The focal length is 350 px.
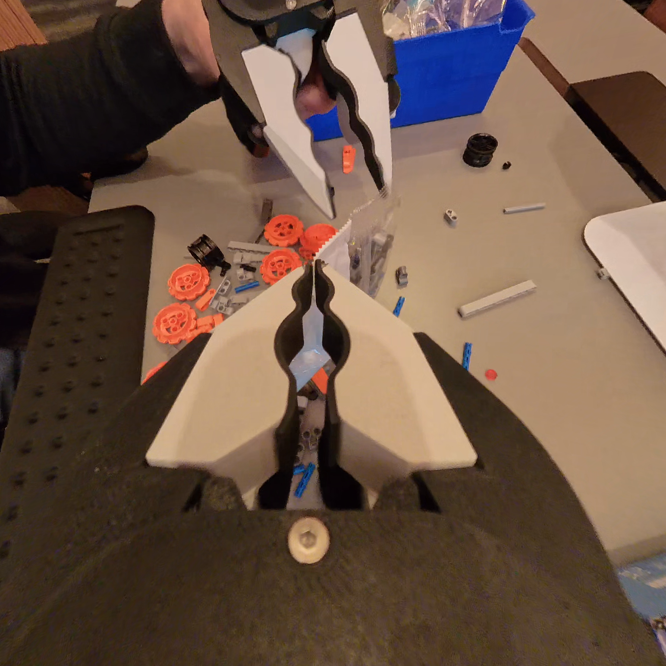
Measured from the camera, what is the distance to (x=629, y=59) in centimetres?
43.1

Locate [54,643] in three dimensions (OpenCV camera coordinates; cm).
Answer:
(-3.2, 3.6, 4.2)

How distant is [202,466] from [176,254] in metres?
0.333

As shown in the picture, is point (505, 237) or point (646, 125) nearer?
point (505, 237)

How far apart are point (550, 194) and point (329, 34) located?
10.88 inches

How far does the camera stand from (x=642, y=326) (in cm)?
29.6

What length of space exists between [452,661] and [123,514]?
0.162 feet

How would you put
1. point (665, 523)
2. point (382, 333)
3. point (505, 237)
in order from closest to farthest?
1. point (382, 333)
2. point (665, 523)
3. point (505, 237)

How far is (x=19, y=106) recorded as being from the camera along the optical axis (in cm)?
28.1

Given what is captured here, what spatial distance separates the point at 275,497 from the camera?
10.18 inches

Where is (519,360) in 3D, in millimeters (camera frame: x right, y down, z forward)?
(148, 19, 290)

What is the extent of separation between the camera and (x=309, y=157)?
0.190 metres

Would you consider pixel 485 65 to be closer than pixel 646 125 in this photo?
Yes

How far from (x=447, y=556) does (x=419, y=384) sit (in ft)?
0.118

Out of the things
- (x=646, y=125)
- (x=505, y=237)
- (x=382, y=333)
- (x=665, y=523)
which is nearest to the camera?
(x=382, y=333)

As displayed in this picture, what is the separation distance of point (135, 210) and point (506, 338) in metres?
0.383

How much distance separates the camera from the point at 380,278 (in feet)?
0.736

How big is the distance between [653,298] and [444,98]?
0.927 ft

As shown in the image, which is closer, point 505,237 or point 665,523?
point 665,523

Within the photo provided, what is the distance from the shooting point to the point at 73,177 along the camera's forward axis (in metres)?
0.354

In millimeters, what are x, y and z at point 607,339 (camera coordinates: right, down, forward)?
(219, 2, 293)

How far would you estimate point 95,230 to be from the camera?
33.9cm

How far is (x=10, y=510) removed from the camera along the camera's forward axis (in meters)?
0.243
